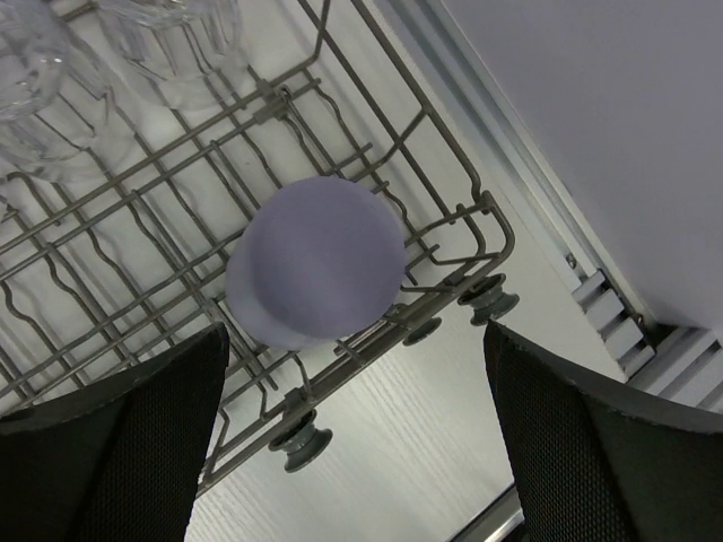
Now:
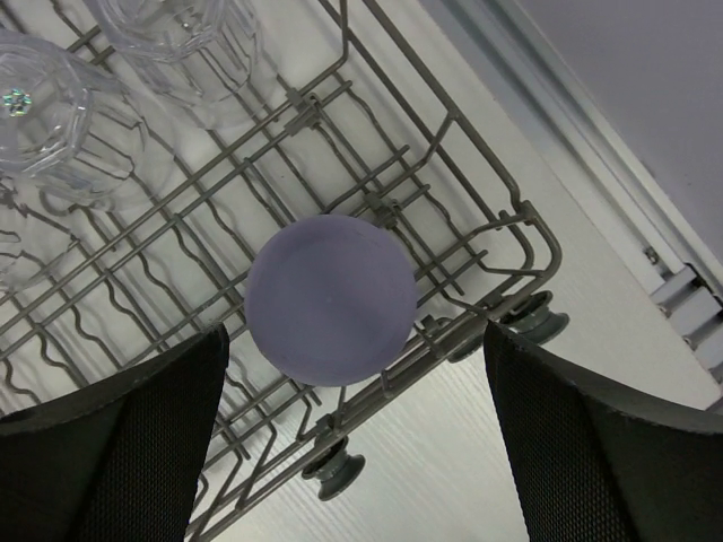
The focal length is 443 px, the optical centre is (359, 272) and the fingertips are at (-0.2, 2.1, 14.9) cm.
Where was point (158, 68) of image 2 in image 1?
[140, 32]
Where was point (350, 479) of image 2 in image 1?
[318, 451]
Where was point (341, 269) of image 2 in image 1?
[341, 227]
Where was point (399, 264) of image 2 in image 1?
[393, 228]
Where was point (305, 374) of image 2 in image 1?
[304, 329]
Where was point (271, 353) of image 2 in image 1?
[272, 306]
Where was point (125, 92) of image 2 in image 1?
[94, 57]
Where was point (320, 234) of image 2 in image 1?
[321, 193]
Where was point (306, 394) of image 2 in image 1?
[262, 379]
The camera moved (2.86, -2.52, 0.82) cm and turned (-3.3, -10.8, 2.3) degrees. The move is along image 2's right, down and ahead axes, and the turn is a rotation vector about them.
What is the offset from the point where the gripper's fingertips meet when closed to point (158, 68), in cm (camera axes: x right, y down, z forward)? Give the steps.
In image 1: (140, 32)
Lens distortion: small
Corrected for the turn = (140, 32) rotated by (3.3, 10.8, -2.3) degrees = (222, 24)
Disparity in x = 222 - 158 = 64 px
Pixels from centre = 222 - 359 = -137 px
Depth = (focal length · move right - pixels from centre · move ahead) / disparity = (443 · 2.86 - (-137) · 0.82) / 64 = (1266.98 - (-112.34)) / 64 = 1379.32 / 64 = 21.6 cm
Right of the camera ≈ -9.9 cm
Down from the camera ≈ -10.1 cm
From the fingertips = (right, down, depth) - fingertips = (-9.9, -10.1, 21.6) - (-0.2, 2.1, 14.9) = (-9.7, -12.2, 6.7) cm
Would closing now pinch that exact spot? no
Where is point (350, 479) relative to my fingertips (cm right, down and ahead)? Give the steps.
In image 1: (318, 451)
Lens distortion: small
Corrected for the turn = (318, 451) rotated by (3.3, 10.8, -2.3) degrees = (408, 422)
Disparity in x = 408 - 350 = 58 px
Pixels from centre = 408 - 359 = 49 px
Depth = (focal length · move right - pixels from centre · move ahead) / disparity = (443 · 2.86 - 49 · 0.82) / 58 = (1266.98 - 40.18) / 58 = 1226.8 / 58 = 21.2 cm
Right of the camera = (x - centre x) · depth / focal length = (350 - 359) · 21.2 / 443 = -0.4 cm
Down from the camera = (y - centre y) · depth / focal length = (479 - 272) · 21.2 / 443 = 9.9 cm
From the fingertips = (right, down, depth) - fingertips = (-0.4, 9.9, 21.2) - (-0.2, 2.1, 14.9) = (-0.2, 7.8, 6.3) cm
Would closing now pinch that exact spot? no
